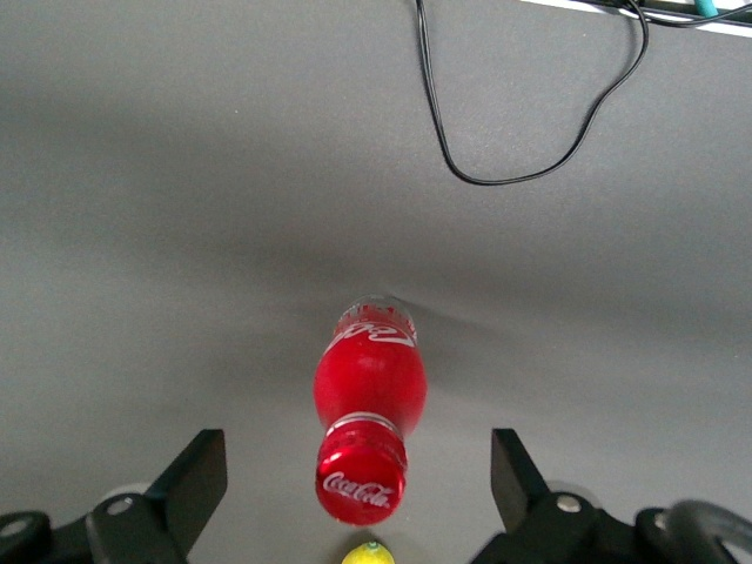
Input: how wide would u say the cap is
Give it in centimetres.
Output: A grasp on the cap requires a jaw opening of about 2.6 centimetres.
Input: How far apart are the cap @ (361, 469) and the bottle @ (369, 382) in real space, point to point? Give it in centimetres.
Output: From the cap @ (361, 469) to the bottle @ (369, 382) it is 4.7 centimetres.
Input: Could you check which is nearer to the camera, the cap or the bottle?
Output: Between the bottle and the cap, the nearer to the camera turns out to be the cap.
